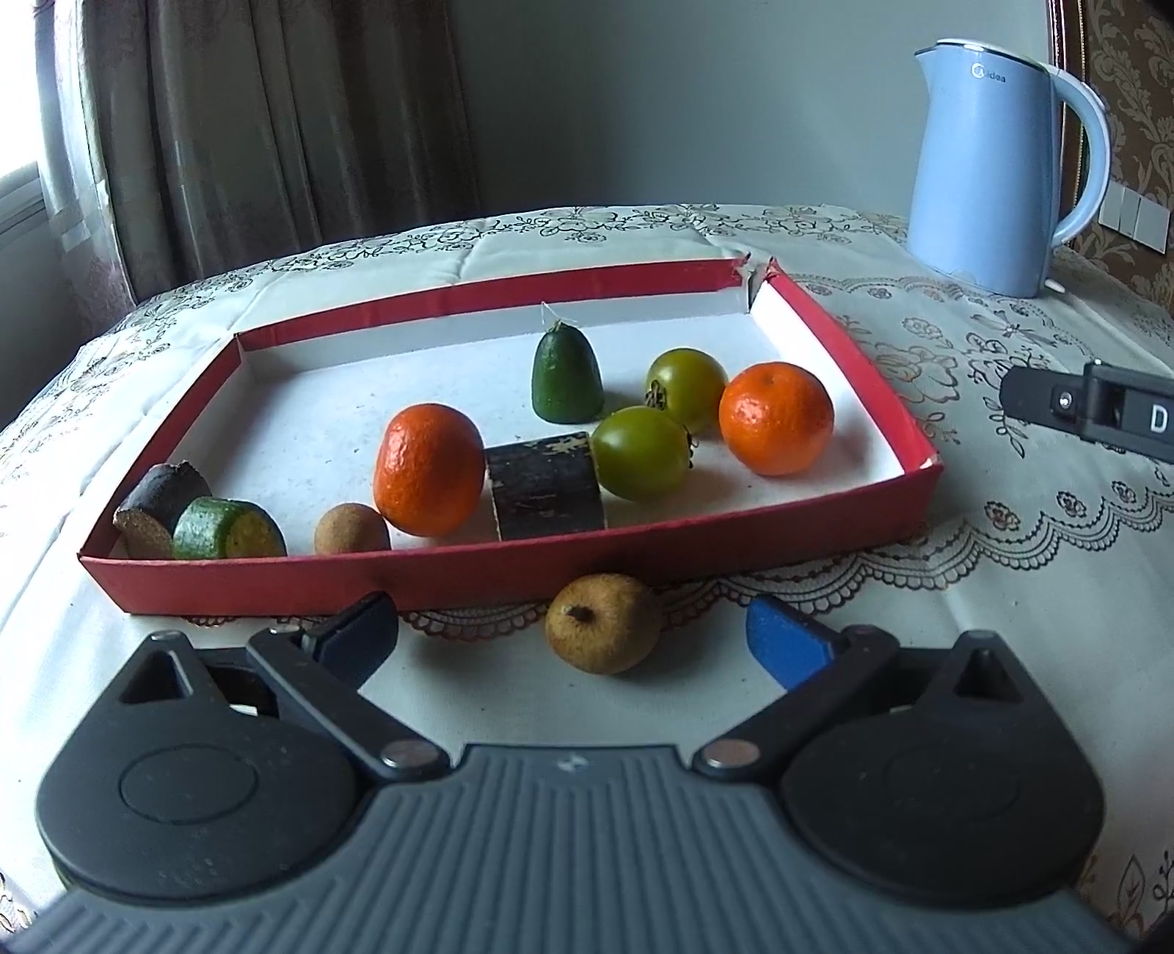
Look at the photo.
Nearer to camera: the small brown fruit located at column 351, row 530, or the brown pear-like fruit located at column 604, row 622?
The nearer one is the brown pear-like fruit.
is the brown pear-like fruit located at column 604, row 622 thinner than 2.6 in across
yep
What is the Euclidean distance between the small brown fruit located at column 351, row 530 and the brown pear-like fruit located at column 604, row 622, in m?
The distance is about 0.083 m.
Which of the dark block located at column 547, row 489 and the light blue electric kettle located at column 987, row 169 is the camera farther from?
The light blue electric kettle is the farther one.
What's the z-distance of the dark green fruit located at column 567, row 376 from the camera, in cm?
22.2 cm from the camera.
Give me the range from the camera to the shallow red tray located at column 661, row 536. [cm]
It's roughly 14.1 cm from the lens.
